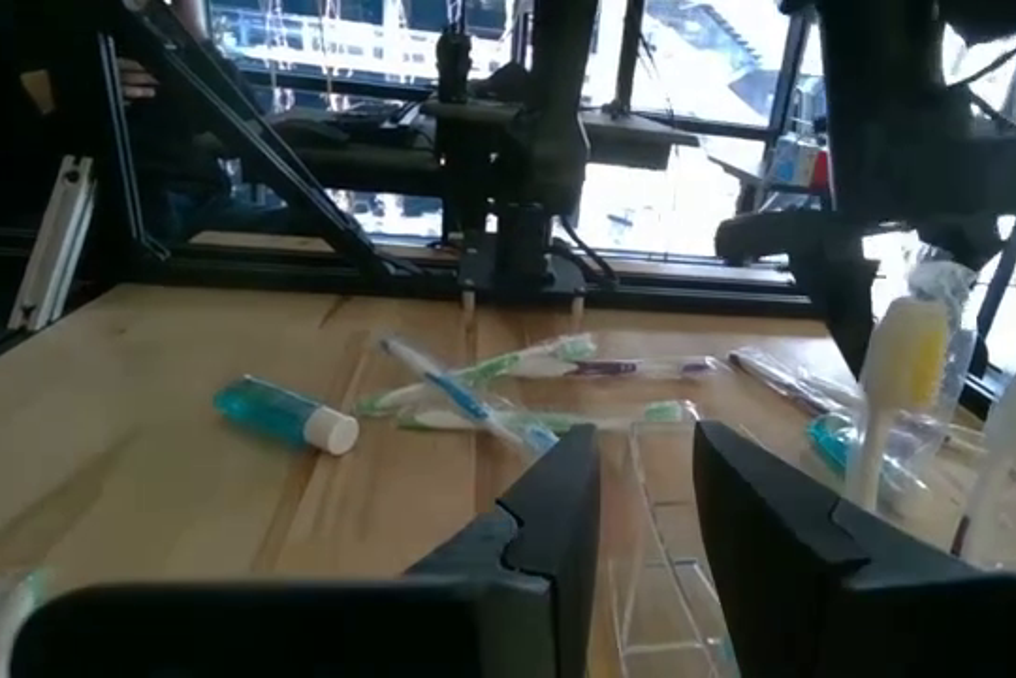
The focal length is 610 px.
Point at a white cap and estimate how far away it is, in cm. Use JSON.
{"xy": [332, 430], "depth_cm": 34.5}
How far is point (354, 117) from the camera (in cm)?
103.4
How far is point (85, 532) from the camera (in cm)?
27.6
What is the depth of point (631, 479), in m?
0.366
